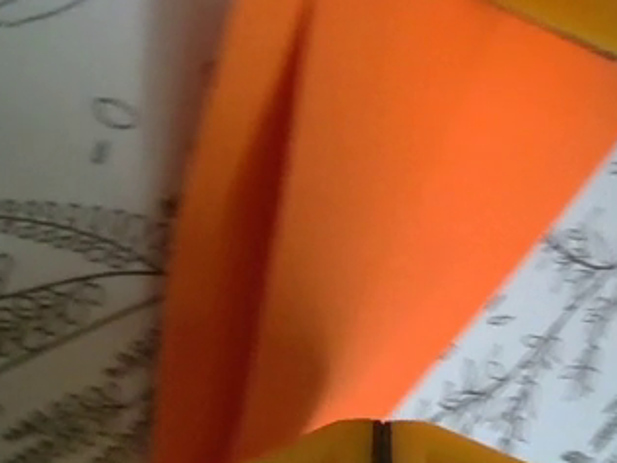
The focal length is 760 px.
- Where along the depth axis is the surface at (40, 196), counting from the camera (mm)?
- 72 millimetres
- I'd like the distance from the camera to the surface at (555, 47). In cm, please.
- 11.0 centimetres
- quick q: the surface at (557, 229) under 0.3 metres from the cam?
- yes
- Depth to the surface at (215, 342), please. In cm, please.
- 9.0 centimetres
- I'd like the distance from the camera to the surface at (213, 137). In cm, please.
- 8.1 centimetres
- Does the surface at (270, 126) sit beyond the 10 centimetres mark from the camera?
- no
